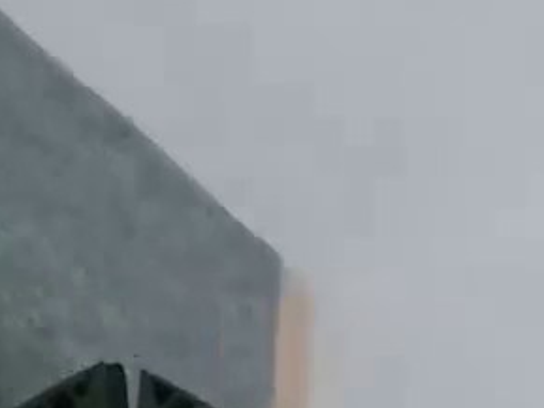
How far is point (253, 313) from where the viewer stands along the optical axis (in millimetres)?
615

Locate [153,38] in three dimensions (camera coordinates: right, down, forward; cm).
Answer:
(-6.7, -9.4, 48.1)

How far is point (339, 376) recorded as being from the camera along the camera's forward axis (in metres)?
0.60

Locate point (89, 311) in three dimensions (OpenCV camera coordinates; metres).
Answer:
(-0.105, 0.062, 0.482)

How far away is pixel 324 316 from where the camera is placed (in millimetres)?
628

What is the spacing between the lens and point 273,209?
23.17 inches

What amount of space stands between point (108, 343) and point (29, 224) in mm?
84

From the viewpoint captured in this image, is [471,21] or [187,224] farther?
[187,224]

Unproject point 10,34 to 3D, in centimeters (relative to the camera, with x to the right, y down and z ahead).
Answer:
(-15.4, -10.0, 49.3)

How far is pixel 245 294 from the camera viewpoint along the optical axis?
2.021 feet

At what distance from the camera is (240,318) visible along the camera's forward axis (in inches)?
23.65

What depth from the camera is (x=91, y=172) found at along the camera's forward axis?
0.52m

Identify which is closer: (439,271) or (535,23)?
(535,23)

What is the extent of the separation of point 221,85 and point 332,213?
130 millimetres

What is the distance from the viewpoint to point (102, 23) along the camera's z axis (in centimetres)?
47.8

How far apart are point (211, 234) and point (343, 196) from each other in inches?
3.86

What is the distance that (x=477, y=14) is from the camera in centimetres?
45.3

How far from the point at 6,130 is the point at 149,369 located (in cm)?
16.5

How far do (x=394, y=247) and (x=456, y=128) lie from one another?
0.371ft

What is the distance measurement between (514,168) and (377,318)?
13.9 cm
